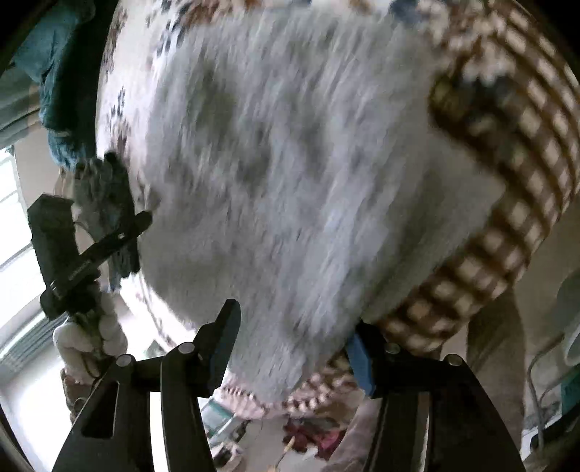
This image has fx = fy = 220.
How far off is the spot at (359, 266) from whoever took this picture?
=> 10.3 cm.
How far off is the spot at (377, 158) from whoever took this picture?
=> 8.1 cm.
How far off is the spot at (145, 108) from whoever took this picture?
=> 14.3 cm.
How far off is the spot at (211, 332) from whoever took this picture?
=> 9.2 cm.
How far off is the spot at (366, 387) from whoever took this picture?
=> 6.9 cm.
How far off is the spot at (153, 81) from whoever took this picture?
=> 12.6 cm.
